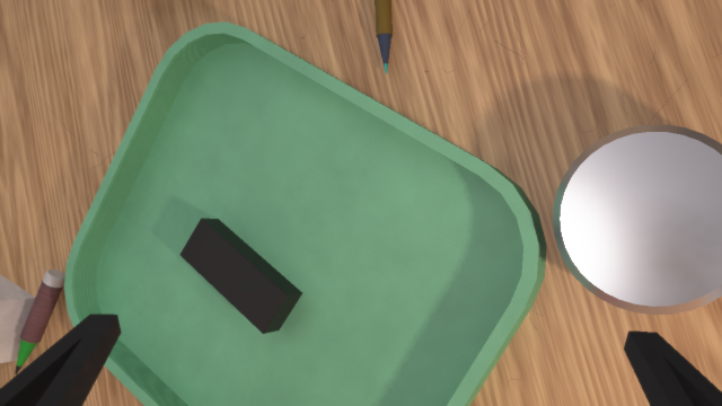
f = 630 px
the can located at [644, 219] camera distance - 27.8 cm
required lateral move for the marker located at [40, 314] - Left
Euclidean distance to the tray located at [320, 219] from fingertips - 26.9 cm
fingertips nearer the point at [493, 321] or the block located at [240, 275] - The point at [493, 321]
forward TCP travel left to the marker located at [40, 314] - 27.7 cm
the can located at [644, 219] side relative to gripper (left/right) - Right
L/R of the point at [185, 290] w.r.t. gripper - Left
